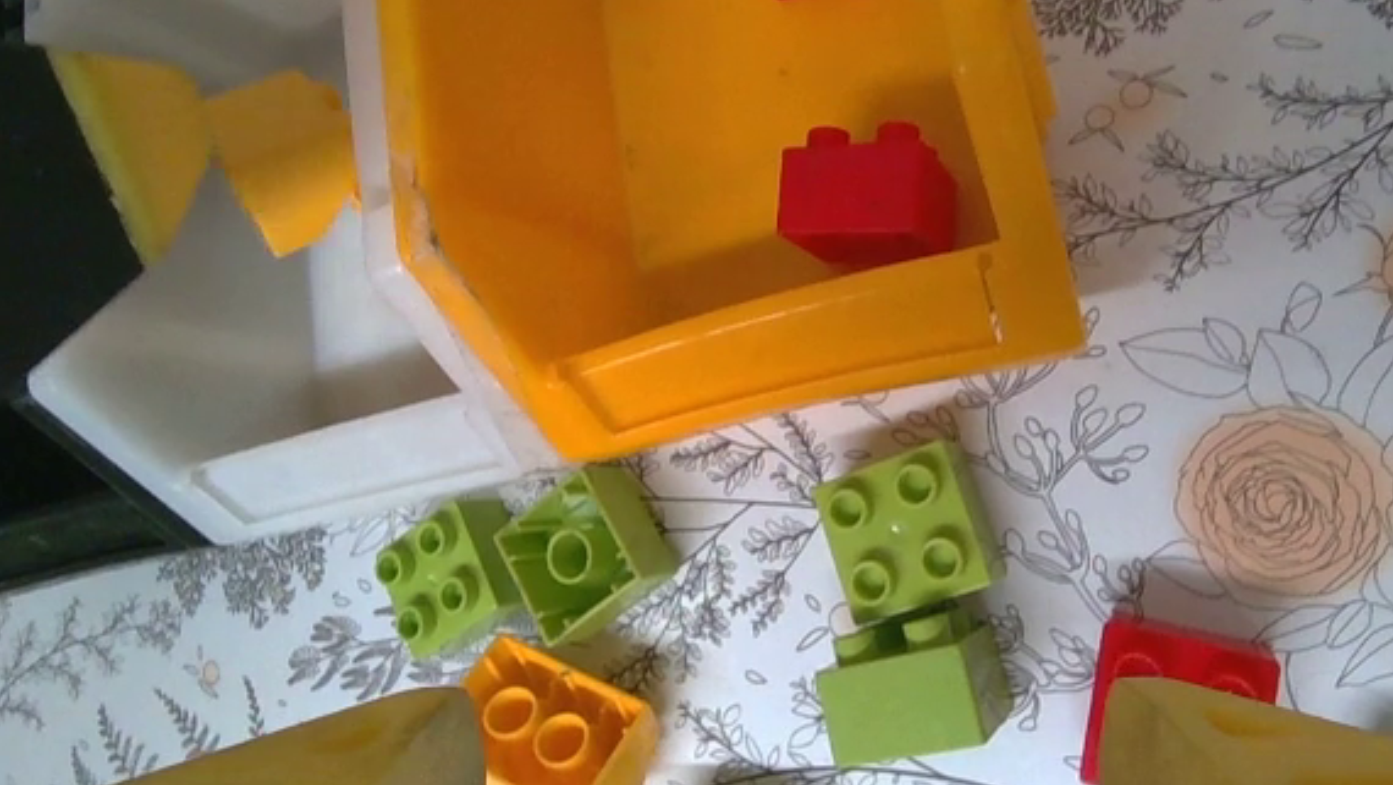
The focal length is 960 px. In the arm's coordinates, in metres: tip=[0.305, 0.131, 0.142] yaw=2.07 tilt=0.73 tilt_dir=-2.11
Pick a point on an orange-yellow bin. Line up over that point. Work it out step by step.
Orange-yellow bin: at (700, 353)
Going straight down, the gripper lands at: (1029, 612)
Offset right in the picture ≈ -0.056 m
Offset up in the picture ≈ 0.056 m
Picture right, in the arm's axes = (cos(yaw), sin(yaw)) = (cos(2.07), sin(2.07)) = (-0.479, 0.878)
Picture up, in the arm's axes = (-sin(yaw), cos(yaw)) = (-0.878, -0.479)
Move = offset right · picture right + offset up · picture up = -0.056 · (-0.479, 0.878) + 0.056 · (-0.878, -0.479) = (-0.022, -0.076) m
New position = tip + move = (0.305, 0.131) + (-0.022, -0.076) = (0.283, 0.055) m
Length of the move = √((-0.022)² + (-0.076)²) = 0.079 m
Lined up before moving (within 0.02 m)? 0.079 ≥ 0.02, so no
